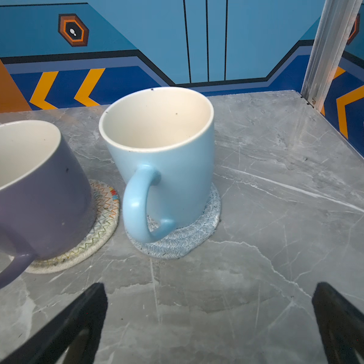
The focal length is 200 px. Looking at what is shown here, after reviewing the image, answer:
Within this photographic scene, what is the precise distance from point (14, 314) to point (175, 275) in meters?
0.129

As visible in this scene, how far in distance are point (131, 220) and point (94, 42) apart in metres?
0.379

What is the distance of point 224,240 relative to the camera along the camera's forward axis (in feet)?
0.660

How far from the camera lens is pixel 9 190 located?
0.485 feet

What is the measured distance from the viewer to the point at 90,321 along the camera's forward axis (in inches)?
3.55

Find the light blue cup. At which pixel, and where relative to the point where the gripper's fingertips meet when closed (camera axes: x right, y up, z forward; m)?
(175,164), offset (-0.017, 0.059, 0.040)

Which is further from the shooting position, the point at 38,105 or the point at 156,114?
the point at 38,105

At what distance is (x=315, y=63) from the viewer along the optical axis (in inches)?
14.82

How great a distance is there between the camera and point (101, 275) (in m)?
0.198

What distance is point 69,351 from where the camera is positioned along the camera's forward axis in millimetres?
87

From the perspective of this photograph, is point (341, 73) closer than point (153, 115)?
No

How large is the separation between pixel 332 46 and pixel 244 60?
0.166 m

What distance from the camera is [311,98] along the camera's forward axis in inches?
16.22

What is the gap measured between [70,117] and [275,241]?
387 mm

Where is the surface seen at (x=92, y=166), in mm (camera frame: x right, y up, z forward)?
(-119, 20, 302)

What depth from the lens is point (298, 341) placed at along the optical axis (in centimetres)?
14.1

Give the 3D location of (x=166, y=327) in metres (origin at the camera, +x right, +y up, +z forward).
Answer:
(-0.010, -0.104, 0.162)

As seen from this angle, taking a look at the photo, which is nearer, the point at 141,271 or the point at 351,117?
the point at 141,271
